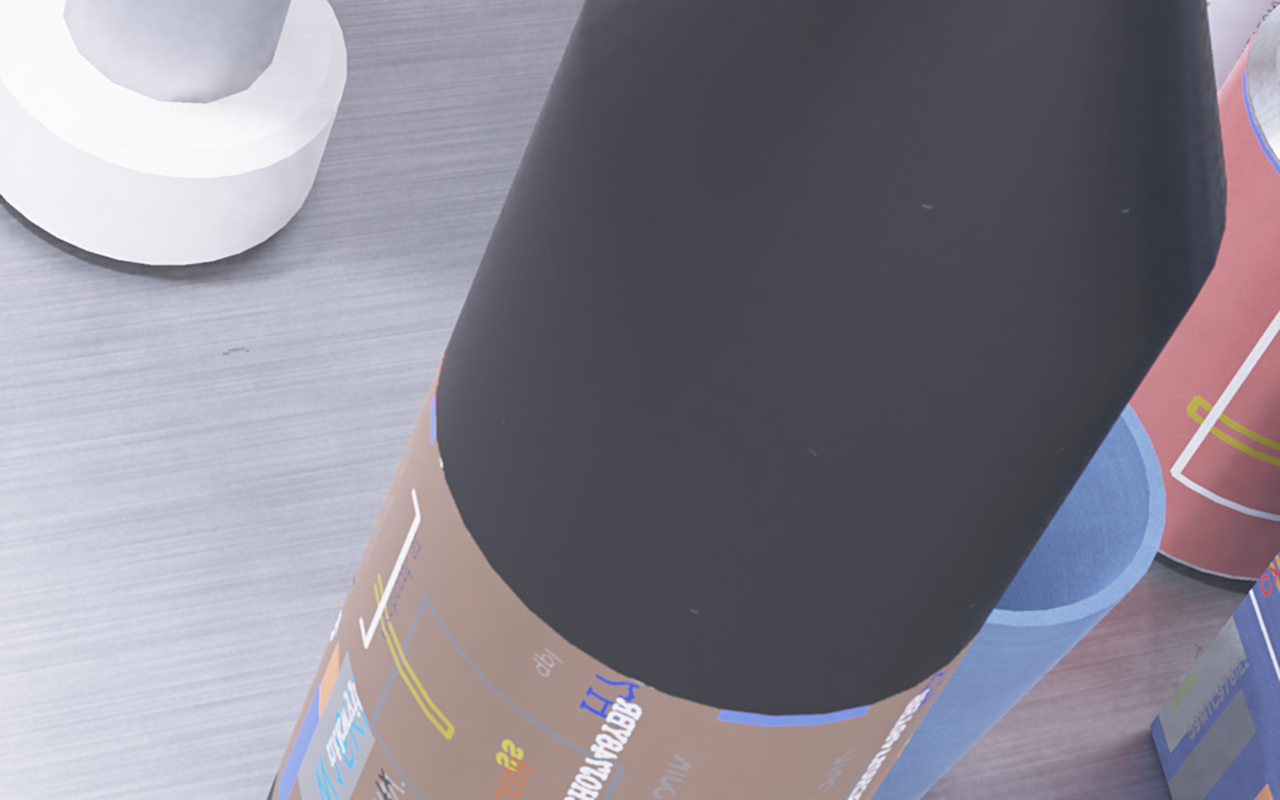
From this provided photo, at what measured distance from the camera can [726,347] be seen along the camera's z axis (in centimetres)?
43.5

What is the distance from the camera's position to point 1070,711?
705 mm

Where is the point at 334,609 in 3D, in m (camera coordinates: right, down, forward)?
(-0.058, 0.040, 0.669)

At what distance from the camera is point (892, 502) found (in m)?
0.450

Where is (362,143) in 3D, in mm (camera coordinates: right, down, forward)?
(-58, -54, 742)

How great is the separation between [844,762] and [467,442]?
0.073 m

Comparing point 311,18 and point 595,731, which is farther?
point 311,18

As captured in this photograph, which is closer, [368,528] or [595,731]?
[595,731]

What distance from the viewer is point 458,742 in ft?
1.694

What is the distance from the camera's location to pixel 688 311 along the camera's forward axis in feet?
1.429

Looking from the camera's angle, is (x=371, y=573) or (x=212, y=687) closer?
(x=371, y=573)

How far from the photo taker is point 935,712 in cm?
62.8

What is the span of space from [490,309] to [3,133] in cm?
24.0

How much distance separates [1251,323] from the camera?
0.682 meters

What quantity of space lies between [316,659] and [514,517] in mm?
188

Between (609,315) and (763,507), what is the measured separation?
0.104ft

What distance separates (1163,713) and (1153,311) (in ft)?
0.898

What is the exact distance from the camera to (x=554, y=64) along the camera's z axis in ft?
2.533

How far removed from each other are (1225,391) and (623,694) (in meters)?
0.241

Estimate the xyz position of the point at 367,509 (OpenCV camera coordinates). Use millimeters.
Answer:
(-53, 21, 686)

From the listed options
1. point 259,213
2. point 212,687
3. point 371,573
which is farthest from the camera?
point 259,213

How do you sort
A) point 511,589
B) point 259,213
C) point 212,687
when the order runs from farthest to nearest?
point 259,213
point 212,687
point 511,589

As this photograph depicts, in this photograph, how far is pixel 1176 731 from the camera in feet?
2.288
